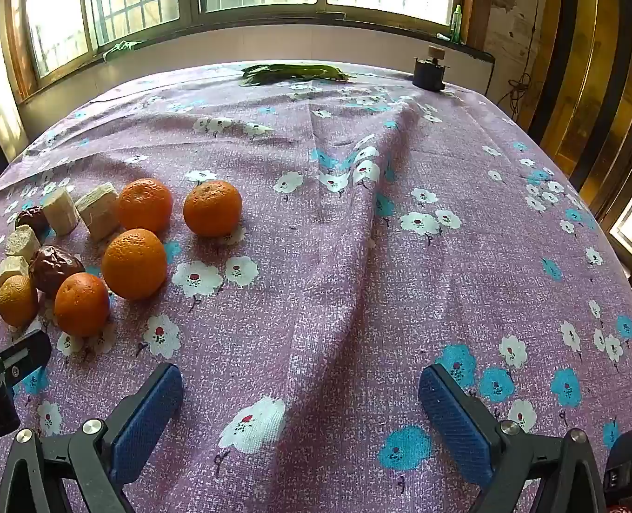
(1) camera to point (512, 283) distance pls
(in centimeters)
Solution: 14.6cm
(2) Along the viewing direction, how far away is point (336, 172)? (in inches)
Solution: 7.9in
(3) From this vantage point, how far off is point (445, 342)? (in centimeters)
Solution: 11.9cm
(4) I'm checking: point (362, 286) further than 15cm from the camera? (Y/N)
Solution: N
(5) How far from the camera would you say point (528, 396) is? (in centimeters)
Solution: 9.9cm
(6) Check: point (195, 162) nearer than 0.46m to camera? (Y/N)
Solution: Y
